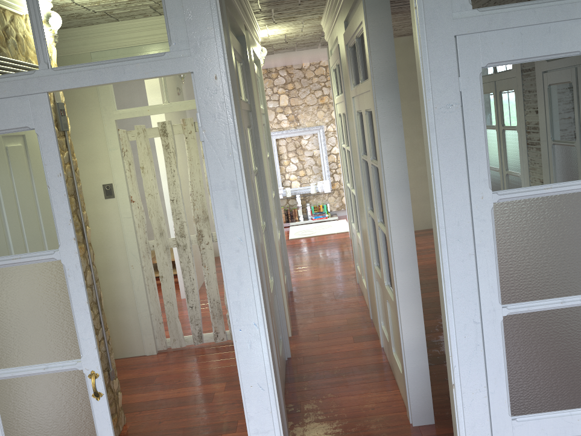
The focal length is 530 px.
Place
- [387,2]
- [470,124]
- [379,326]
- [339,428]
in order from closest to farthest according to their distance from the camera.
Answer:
1. [470,124]
2. [387,2]
3. [339,428]
4. [379,326]

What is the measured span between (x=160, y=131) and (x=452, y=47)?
337 cm

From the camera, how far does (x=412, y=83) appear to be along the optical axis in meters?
8.04

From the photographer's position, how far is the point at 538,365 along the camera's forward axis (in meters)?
2.05

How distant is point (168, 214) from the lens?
6434 millimetres

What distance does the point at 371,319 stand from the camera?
5.15 meters

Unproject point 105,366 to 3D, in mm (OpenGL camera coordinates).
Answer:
(-1252, -1001, -3673)

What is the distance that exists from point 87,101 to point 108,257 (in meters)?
1.41

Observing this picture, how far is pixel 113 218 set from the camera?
15.8 feet

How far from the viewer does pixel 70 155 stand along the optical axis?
136 inches

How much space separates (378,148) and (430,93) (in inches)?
49.8

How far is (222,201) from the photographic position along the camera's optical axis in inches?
75.5

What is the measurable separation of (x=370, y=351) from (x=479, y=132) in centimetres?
296

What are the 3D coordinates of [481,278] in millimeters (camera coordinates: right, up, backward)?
(703, -221, -1971)

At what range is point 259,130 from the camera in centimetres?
429

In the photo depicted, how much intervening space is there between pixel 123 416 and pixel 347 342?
1.92 metres

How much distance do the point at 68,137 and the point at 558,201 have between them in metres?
2.92

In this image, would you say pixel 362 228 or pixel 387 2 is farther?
pixel 362 228

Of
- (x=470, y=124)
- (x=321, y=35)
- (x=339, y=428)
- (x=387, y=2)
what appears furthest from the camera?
(x=321, y=35)

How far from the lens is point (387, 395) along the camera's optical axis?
3.78 metres

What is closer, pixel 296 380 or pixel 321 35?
pixel 296 380

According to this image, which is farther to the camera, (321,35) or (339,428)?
(321,35)

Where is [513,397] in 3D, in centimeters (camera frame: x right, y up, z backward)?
(85, -68, -207)
